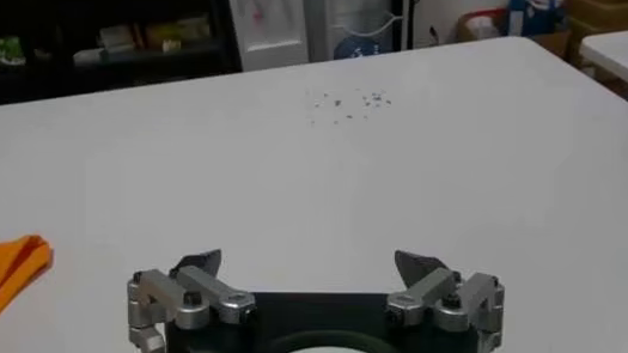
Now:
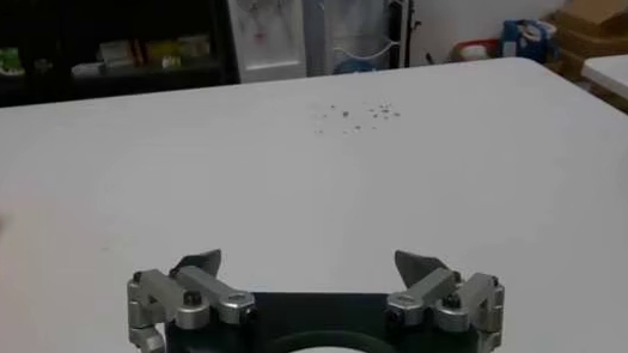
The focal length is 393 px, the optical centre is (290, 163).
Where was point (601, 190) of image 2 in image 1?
[586, 178]
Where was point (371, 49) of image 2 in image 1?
[373, 25]
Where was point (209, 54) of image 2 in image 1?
[209, 36]
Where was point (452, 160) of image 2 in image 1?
[441, 150]
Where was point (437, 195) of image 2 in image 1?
[424, 186]
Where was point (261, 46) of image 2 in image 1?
[261, 26]
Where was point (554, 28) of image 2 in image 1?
out of view
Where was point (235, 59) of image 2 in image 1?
[235, 41]
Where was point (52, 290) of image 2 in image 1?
[57, 288]
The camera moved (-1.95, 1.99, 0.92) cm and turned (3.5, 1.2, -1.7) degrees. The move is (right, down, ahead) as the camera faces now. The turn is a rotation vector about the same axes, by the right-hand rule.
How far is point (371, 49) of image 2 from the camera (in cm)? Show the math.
In image 1: (373, 25)
Lens distortion: small
Without the rotation = (373, 25) rotated by (-3.5, -1.2, 1.7) degrees = (367, 54)
Disparity in y = 54 - 49 = 5 px, too small to triangulate
Depth by eye ~ 205.5 cm
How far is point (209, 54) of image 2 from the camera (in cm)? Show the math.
In image 1: (209, 36)
Lens distortion: small
Without the rotation = (209, 36) rotated by (-3.5, -1.2, 1.7) degrees = (205, 59)
Disparity in y = 59 - 54 = 5 px, too small to triangulate
Depth by eye ~ 188.9 cm
